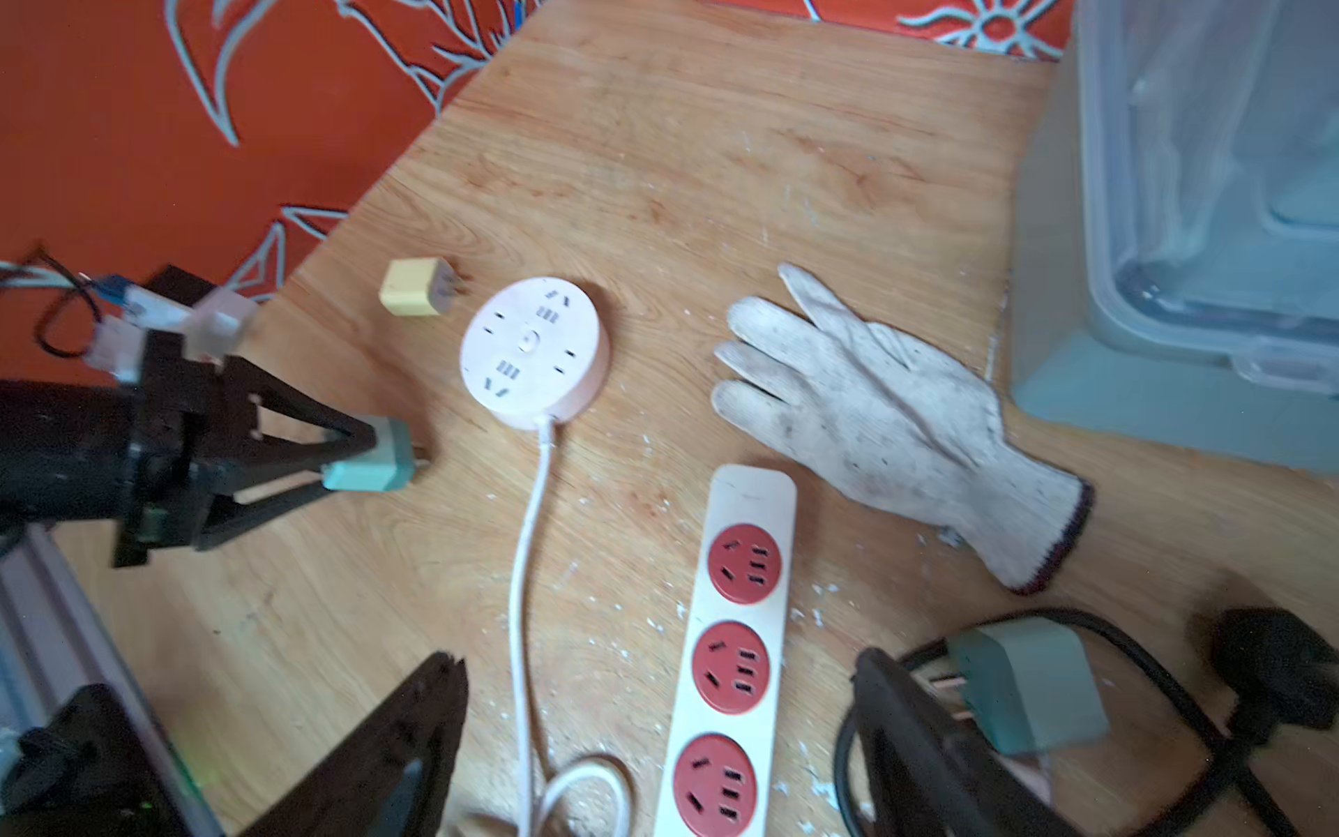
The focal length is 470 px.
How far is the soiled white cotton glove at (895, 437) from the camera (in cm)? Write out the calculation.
True size ≈ 10.0 cm
Opposite edges: (858, 502), (946, 353)
Apparent size = √((946 - 858)² + (502 - 353)²) = 173 px
Distance = focal length · true size / apparent size = 470 · 10.0 / 173 = 27.2 cm
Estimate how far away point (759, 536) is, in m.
0.243
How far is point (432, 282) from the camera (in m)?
0.377
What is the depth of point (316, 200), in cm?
49.2
